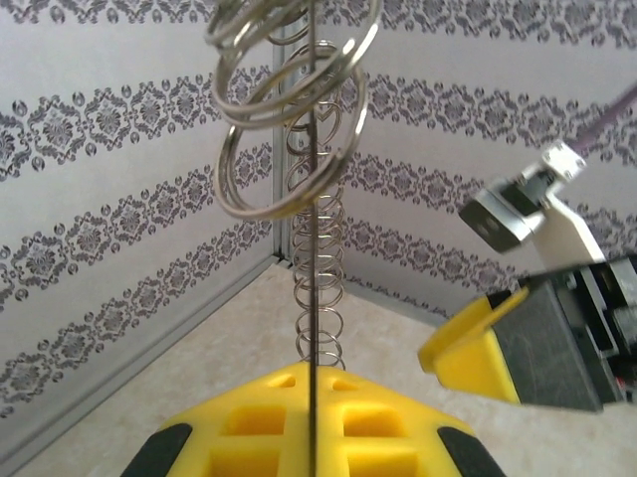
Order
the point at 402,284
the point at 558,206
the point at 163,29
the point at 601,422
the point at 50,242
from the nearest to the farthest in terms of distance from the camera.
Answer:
the point at 558,206 < the point at 50,242 < the point at 163,29 < the point at 601,422 < the point at 402,284

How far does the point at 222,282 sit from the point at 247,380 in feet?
0.78

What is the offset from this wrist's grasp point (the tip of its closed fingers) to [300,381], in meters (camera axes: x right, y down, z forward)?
(-0.003, -0.005, -0.012)

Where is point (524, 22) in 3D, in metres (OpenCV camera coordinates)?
(0.276, -0.286, 0.504)

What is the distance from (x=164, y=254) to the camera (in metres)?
0.60

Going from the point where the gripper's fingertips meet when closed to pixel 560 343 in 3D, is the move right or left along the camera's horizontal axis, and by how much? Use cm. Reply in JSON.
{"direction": "right", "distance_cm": 11.4}

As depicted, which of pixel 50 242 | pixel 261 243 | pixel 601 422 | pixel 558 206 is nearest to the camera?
pixel 558 206

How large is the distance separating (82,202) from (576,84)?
639 mm

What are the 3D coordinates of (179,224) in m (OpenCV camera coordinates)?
(-0.206, -0.028, 0.611)

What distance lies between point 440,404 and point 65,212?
538 mm

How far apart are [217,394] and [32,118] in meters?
0.40

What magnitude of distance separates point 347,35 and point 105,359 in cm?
61.8

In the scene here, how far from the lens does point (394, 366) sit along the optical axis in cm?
59.5

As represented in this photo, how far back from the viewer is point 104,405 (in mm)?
512

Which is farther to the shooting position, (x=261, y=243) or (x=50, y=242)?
(x=261, y=243)

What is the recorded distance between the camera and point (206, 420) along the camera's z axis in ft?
0.22

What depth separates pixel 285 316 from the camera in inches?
26.73

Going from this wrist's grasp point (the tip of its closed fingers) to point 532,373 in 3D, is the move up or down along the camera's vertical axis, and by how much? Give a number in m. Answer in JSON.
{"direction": "down", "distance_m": 0.027}

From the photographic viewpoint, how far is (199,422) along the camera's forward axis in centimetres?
6.5

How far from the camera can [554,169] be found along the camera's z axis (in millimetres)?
217

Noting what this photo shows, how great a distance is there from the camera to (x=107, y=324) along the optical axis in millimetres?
544

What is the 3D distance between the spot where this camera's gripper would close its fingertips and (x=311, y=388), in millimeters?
18

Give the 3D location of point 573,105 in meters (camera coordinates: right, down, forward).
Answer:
(0.349, -0.181, 0.516)

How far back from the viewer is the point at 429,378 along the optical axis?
1.900ft

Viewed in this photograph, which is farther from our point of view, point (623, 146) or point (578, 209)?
point (578, 209)

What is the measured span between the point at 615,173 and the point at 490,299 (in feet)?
1.38

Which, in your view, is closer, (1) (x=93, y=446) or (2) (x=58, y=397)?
(1) (x=93, y=446)
